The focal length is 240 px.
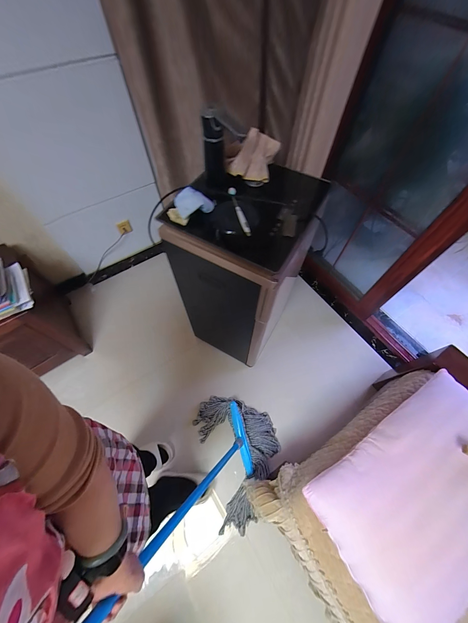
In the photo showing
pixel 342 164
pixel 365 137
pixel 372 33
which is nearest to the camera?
pixel 372 33

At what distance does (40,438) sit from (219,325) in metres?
0.93

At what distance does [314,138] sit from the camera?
0.95 meters

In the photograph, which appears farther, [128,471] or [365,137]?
[365,137]

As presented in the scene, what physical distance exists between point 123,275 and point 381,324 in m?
1.72

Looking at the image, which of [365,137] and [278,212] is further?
[365,137]

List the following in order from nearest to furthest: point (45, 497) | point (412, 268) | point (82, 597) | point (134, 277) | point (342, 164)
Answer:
point (45, 497) → point (82, 597) → point (412, 268) → point (342, 164) → point (134, 277)

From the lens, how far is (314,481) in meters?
0.69

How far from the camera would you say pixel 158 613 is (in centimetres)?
95.4

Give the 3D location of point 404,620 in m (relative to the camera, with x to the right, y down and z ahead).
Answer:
(0.389, 0.707, 0.544)

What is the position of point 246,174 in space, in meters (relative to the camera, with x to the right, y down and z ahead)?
(0.039, -0.415, 0.719)

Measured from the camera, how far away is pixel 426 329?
152.8 cm

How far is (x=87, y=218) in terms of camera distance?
1.27 metres

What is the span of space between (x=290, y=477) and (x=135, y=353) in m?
1.06

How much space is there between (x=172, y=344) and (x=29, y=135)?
1160 mm

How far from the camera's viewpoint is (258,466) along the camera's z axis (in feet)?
3.67

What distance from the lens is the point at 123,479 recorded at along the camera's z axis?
1.929 ft

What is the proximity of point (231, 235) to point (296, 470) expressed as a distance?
88.2cm

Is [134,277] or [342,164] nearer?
[342,164]

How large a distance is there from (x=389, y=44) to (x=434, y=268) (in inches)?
56.25

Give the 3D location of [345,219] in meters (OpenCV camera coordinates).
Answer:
(0.753, -0.624, 1.611)

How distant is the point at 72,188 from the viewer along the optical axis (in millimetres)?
1168

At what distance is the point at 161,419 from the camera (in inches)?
48.78
